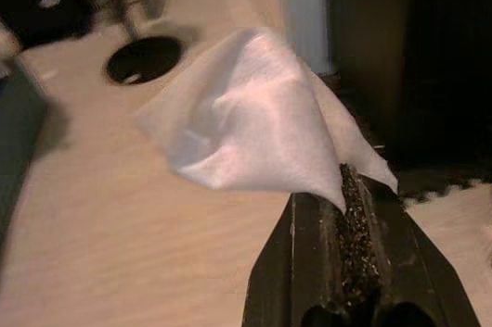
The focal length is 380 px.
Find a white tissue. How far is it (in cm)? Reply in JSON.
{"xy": [247, 120], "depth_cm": 8.9}
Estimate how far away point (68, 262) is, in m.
0.99
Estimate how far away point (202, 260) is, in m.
0.91
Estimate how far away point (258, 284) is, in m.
0.07
